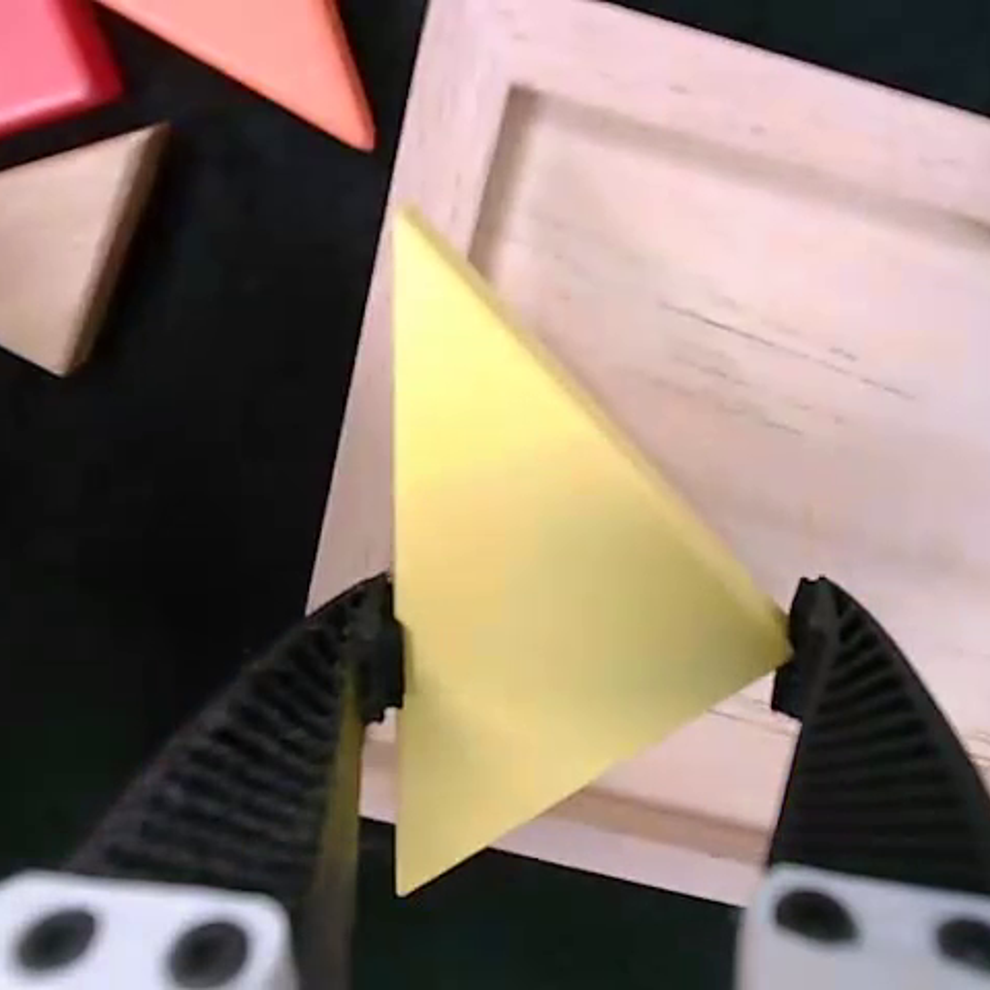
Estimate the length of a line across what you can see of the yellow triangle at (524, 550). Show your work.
True span ≈ 4.0 cm
Edge pixels: (392, 552), (722, 548)
Apparent span = √((722 − 392)² + (552 − 548)²) = 330 px
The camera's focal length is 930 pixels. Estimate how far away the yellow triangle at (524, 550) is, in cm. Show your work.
Depth = focal length × true span / apparent span = 930 × 4.0 / 330 = 11.3 cm
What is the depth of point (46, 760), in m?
0.162
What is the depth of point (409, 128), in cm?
10.8
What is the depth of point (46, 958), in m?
0.072
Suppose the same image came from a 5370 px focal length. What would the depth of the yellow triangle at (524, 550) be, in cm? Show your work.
Depth = focal length × true span / apparent span = 5370 × 4.0 / 330 = 65.1 cm
